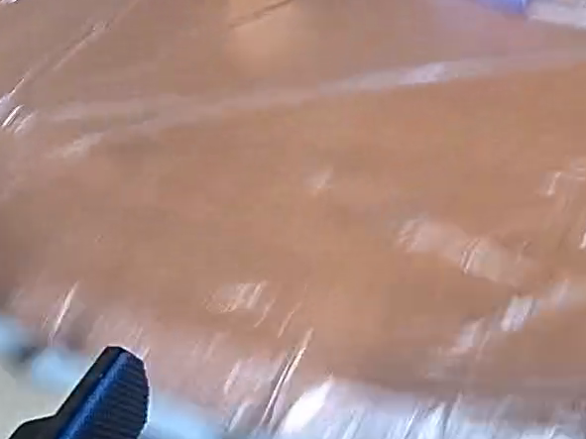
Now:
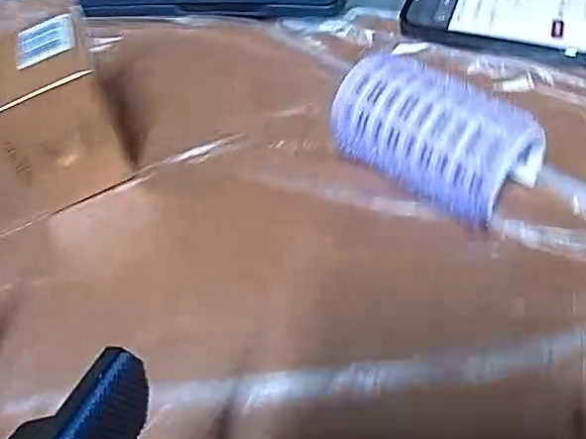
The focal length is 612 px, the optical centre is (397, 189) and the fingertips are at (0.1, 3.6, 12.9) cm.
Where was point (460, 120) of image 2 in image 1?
out of view
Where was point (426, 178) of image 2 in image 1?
out of view
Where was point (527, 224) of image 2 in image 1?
[547, 13]
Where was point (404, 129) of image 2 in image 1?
out of view
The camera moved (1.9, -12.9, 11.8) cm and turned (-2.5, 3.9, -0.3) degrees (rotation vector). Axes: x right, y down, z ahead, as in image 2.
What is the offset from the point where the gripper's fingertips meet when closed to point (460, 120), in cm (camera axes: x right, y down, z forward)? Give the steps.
Same point in image 1: out of view, so can't triangulate
Depth: about 20.2 cm
Right of the camera = (x - centre x) * depth / focal length = (460 - 397) * 20.2 / 612 = 2.1 cm
Down from the camera = (y - centre y) * depth / focal length = (120 - 189) * 20.2 / 612 = -2.3 cm
Offset = (right, down, depth) - fingertips = (2.1, -2.3, 20.2) - (0.1, 3.6, 12.9) = (2.0, -5.9, 7.3) cm
Is that point where the fingertips would close? no
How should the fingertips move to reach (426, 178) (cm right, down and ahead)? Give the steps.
Same point in image 1: out of view, so can't triangulate
Depth: about 20.9 cm
Right of the camera = (x - centre x) * depth / focal length = (426 - 397) * 20.9 / 612 = 1.0 cm
Down from the camera = (y - centre y) * depth / focal length = (178 - 189) * 20.9 / 612 = -0.4 cm
Offset = (right, down, depth) - fingertips = (1.0, -0.4, 20.9) - (0.1, 3.6, 12.9) = (0.9, -4.0, 8.0) cm
Is that point where the fingertips would close? no
